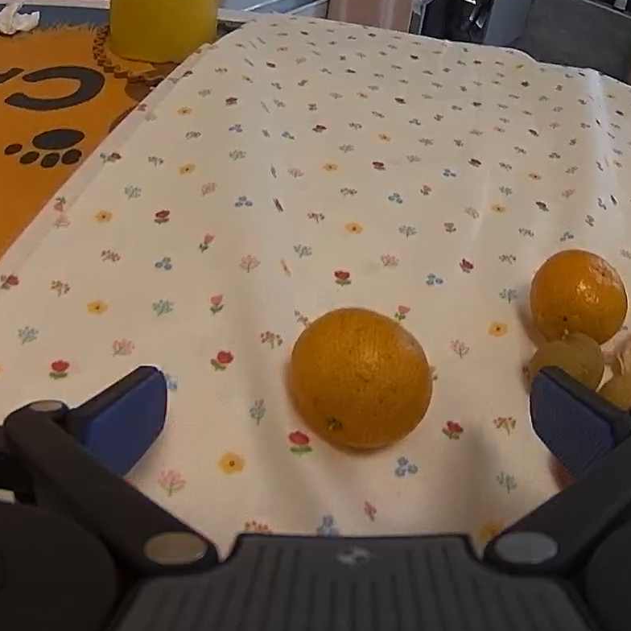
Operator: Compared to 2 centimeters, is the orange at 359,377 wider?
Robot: yes
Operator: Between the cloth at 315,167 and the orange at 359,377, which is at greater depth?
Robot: That would be the cloth.
